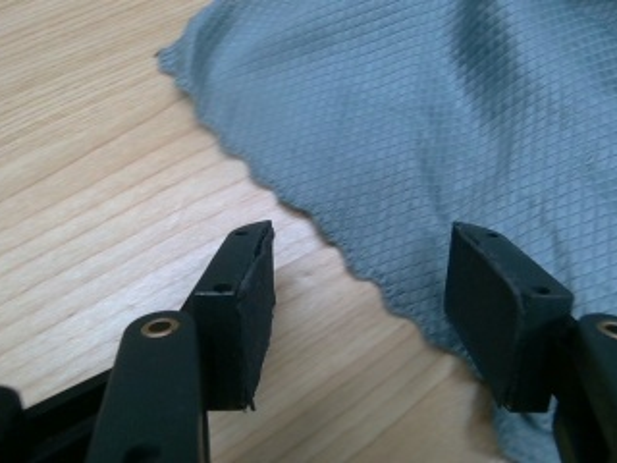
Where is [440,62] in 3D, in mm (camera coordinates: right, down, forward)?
(44, -56, 138)

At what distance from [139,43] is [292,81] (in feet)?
0.186

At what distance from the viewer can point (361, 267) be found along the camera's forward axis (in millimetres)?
113

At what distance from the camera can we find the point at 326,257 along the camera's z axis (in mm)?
114

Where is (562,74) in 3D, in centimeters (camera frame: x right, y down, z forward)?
(8.1, -5.0, 13.1)

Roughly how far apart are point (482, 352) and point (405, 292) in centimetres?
3.3

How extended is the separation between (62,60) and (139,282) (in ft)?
0.290

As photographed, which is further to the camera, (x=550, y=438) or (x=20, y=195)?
(x=20, y=195)

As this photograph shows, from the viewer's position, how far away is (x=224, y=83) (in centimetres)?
13.9

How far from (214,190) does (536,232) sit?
0.091m

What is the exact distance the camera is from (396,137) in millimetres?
129

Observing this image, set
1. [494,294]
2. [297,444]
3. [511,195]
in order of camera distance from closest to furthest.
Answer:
[494,294] → [297,444] → [511,195]

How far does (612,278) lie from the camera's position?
0.106 meters

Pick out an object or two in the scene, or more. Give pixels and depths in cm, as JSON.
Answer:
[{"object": "cloth", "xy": [490, 126], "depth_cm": 12.7}]

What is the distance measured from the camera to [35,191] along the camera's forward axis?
124 mm

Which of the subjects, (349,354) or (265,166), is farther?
(265,166)

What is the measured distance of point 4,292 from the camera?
0.112 m

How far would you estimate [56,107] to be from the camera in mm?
137
